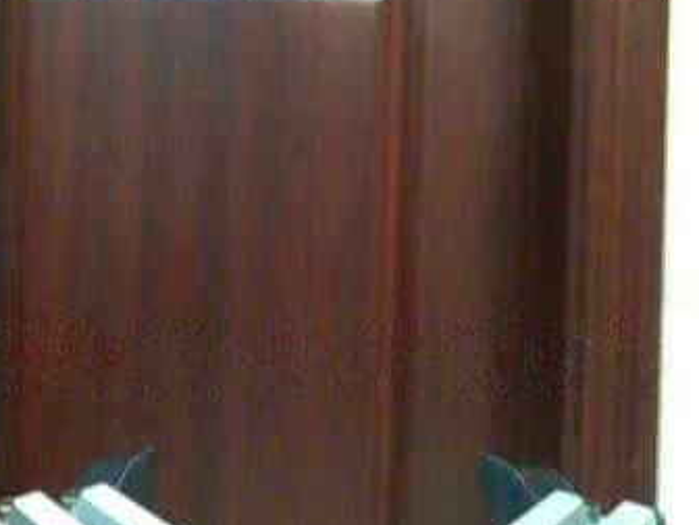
[request] From where this photo was taken, how far away is the surface at [194, 23]? A rough figure will do. Answer in a sentence.
[reply] It's roughly 68 cm from the lens.
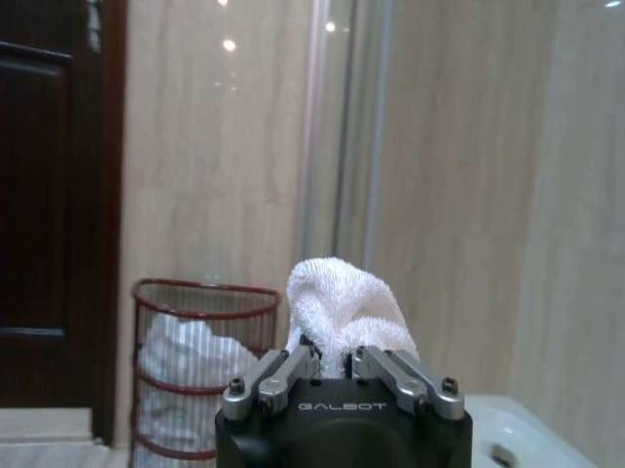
[request] From where this photo was taken, how far away is the surface at [18, 54]? A rough figure will do. Answer in a sentence.
[reply] It's roughly 91 cm from the lens.
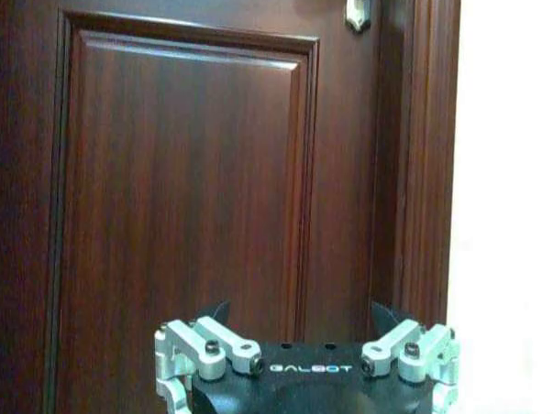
[request] From where this photo was taken, how far away is the surface at [504, 271]? A rough figure will do. Answer in a sentence.
[reply] It's roughly 44 cm from the lens.
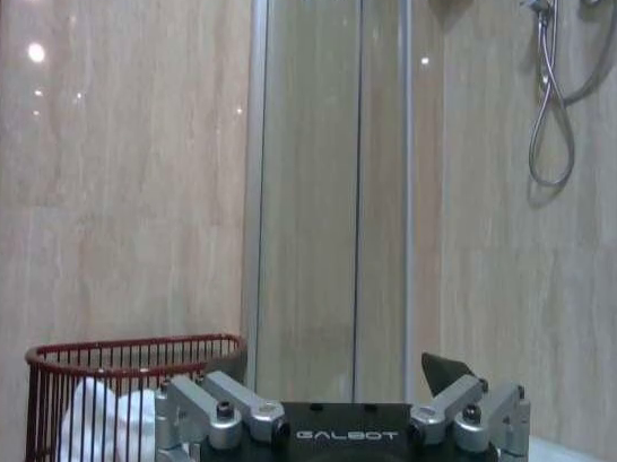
[request] From where this photo was taken, how far away is the surface at [488, 121]? A rough figure will do. Answer in a sentence.
[reply] It's roughly 135 cm from the lens.
